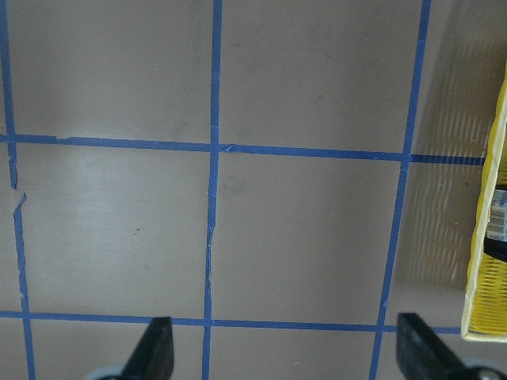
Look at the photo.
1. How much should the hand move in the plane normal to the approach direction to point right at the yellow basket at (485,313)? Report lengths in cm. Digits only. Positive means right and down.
29, 14
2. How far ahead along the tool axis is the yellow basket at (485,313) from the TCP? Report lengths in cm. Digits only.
31
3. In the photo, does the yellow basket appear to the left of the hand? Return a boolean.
false
